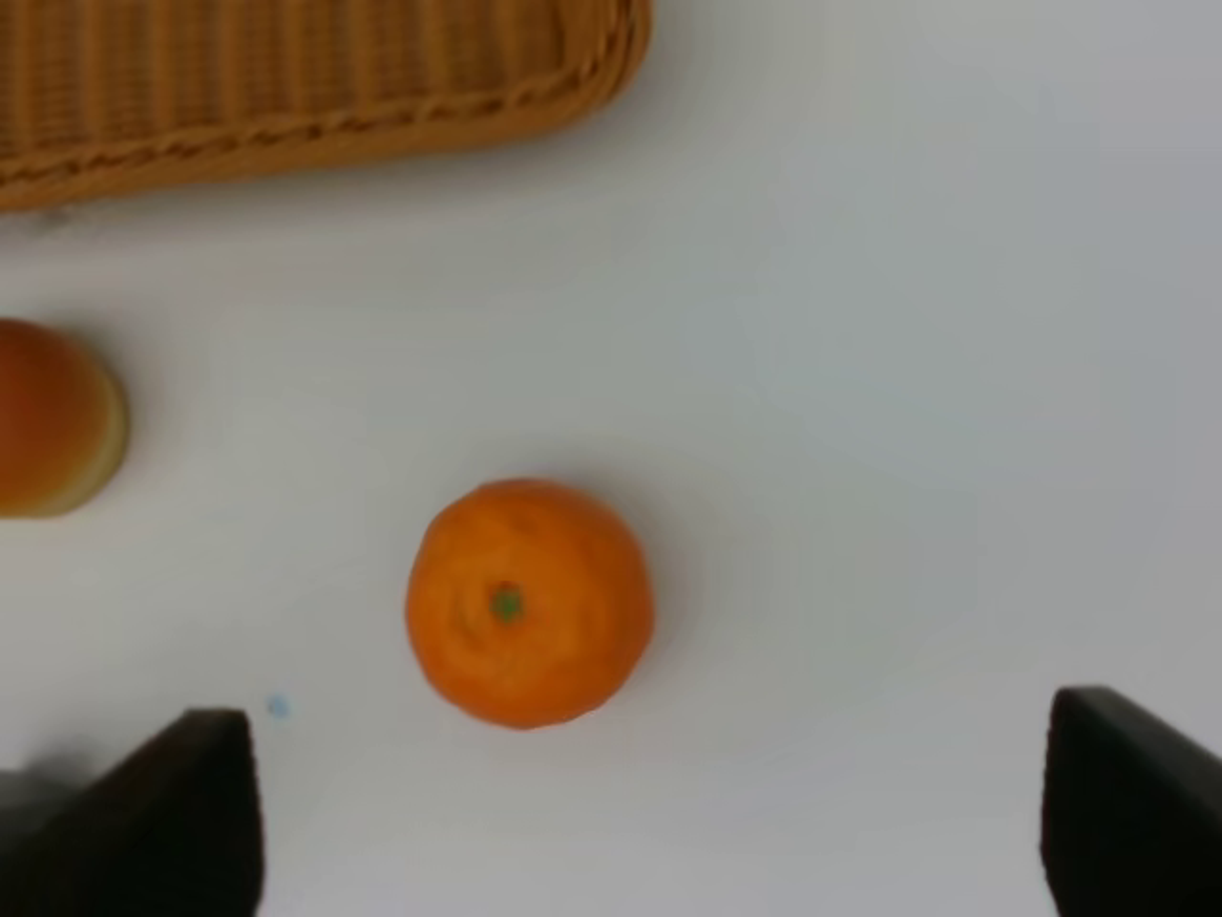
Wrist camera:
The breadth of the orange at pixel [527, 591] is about 6.9 cm.
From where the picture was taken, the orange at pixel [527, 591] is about 31.2 cm away.
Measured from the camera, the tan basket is 39.4 cm away.
